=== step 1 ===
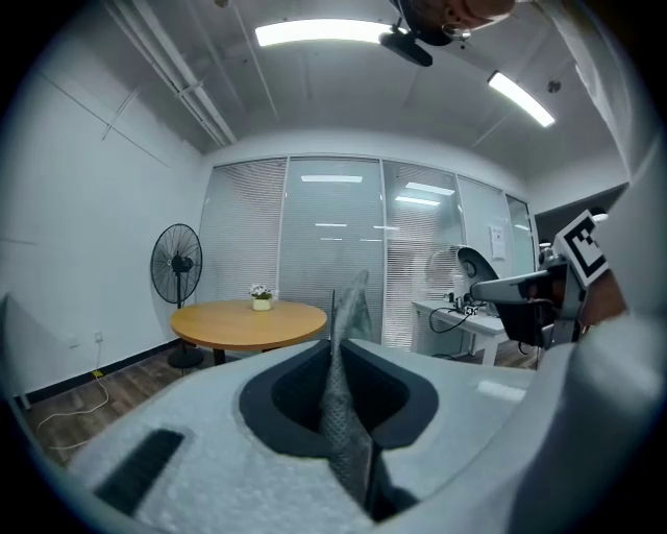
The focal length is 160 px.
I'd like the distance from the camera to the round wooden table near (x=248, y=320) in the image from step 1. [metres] roughly 0.79 m
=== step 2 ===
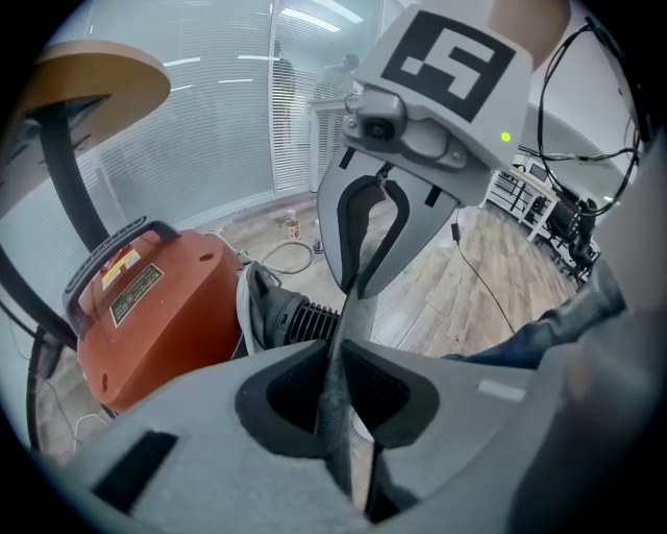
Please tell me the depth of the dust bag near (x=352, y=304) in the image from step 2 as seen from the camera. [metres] roughly 0.13 m
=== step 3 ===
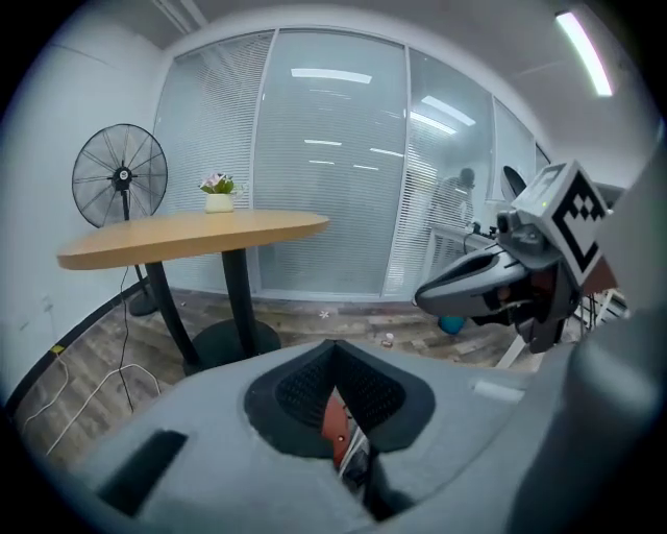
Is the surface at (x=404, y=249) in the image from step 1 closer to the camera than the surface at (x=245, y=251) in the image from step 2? no
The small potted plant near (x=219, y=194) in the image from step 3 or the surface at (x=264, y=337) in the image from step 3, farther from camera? the surface at (x=264, y=337) in the image from step 3
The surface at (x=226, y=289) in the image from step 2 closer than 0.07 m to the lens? no
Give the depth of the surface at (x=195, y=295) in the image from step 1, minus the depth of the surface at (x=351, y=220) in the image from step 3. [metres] 0.40 m
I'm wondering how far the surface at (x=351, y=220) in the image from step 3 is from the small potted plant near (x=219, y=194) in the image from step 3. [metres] roughly 0.86 m
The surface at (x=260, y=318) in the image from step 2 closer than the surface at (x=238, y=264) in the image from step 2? yes
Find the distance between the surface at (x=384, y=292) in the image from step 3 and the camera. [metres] roughly 1.40 m
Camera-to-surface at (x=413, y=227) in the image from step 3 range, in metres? roughly 1.20 m
